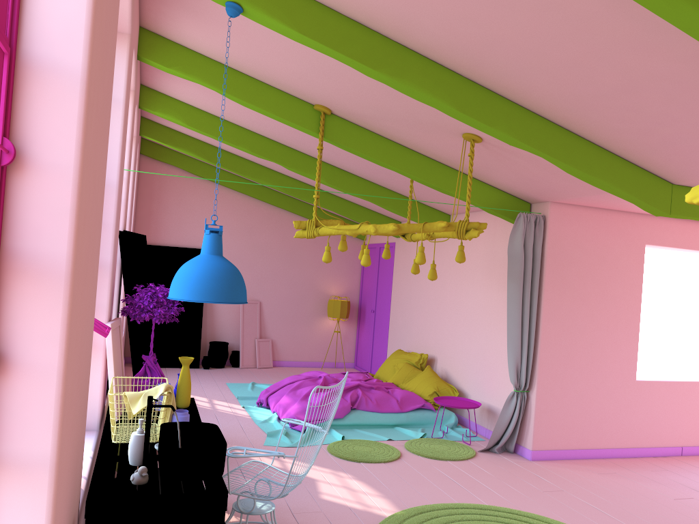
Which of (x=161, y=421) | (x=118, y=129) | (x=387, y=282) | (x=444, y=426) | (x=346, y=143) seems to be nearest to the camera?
(x=161, y=421)

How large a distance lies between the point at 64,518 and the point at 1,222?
43.1 inches

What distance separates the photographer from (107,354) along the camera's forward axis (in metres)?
4.15

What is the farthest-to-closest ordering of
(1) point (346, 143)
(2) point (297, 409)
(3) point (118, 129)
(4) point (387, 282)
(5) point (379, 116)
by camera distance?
(4) point (387, 282) → (2) point (297, 409) → (1) point (346, 143) → (5) point (379, 116) → (3) point (118, 129)

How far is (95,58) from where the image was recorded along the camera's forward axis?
1.95 meters

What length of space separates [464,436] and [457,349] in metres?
1.34

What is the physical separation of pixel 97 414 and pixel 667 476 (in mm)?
5885

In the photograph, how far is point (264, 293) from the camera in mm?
11890

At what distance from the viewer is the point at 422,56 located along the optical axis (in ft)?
14.6

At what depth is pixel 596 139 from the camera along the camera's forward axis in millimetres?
4882

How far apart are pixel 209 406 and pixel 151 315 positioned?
156 inches

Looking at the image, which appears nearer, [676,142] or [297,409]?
[676,142]

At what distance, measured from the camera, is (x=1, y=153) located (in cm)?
171

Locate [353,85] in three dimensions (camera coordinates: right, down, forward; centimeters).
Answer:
(4, -164, 543)

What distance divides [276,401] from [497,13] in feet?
19.5

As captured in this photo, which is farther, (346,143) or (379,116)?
(346,143)

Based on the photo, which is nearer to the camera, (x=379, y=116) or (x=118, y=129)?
(x=118, y=129)

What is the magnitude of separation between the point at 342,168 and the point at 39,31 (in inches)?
265

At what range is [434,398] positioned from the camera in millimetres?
7679

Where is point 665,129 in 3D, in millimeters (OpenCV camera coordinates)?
(2269, -1002, 4341)

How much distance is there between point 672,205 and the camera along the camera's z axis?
17.2ft

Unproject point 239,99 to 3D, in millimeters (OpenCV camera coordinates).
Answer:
(-1099, -1685, 6032)

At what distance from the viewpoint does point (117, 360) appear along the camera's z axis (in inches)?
171
